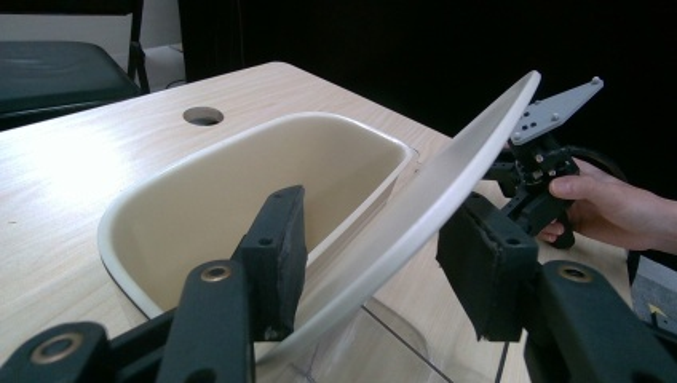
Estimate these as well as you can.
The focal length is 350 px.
As seen in the photo, which lies farther from the camera: pixel <398, 163> or pixel <620, 284>? Reply in plain English. It would be pixel <620, 284>.
How far does the camera sit from pixel <217, 67>, in inches? Reply in plain English. That's 46.3 inches.
How far does the camera sit from pixel <82, 75>, in inches? Reply in plain English. Around 36.2 inches.
I'm wondering how far pixel <262, 189> is from pixel <398, 163>. Give it in inches. Reply in plain English. Somewhere around 3.1 inches.
distance camera pixel <179, 78>
Give it in inches. Reply in plain English. 63.2 inches, roughly.
Does pixel <334, 144> sit beyond the 10 inches mark from the camera? No.
Work out how far pixel <334, 144> is from pixel <179, 78>. Give it in inches. Reply in plain English. 64.9 inches
How far away from the viewer does pixel <262, 189> sit, in inches? Reply in plain English. Maybe 7.8 inches.
